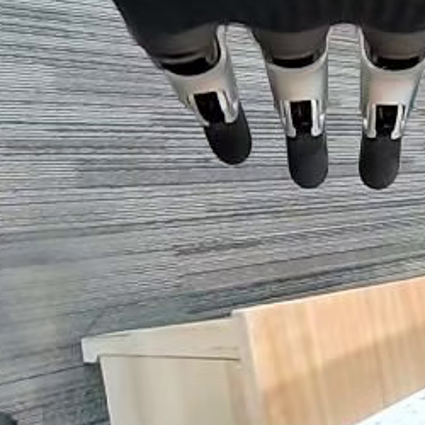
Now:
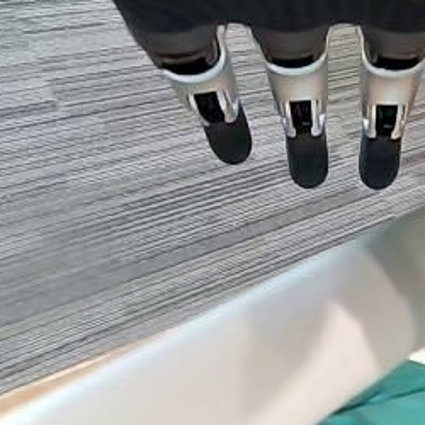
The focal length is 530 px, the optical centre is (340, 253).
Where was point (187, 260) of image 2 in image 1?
[271, 173]
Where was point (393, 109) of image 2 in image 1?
on the gripper
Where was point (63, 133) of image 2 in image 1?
hidden
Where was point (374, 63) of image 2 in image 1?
on the gripper
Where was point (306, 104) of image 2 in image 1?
on the gripper
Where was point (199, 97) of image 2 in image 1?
on the gripper
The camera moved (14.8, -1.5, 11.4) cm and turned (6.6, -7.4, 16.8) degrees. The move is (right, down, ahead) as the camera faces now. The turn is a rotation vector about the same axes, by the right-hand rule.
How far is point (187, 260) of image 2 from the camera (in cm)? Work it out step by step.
Match in image 1: (271, 173)
Lens distortion: small
Corrected for the turn = (271, 173) rotated by (-6.6, 7.4, -16.8) degrees = (328, 247)
Parallax in x = 328 - 187 = 141 px
Pixels from centre = 328 - 340 = -12 px
Depth = (focal length * move right - pixels from centre * move ahead) / parallax = (530 * 14.8 - (-12) * 11.4) / 141 = (7844 - (-136.8)) / 141 = 7980.8 / 141 = 56.6 cm
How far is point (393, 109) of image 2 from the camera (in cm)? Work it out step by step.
Match in image 1: it moves with the camera, so can't triangulate
Depth ≈ 15.0 cm
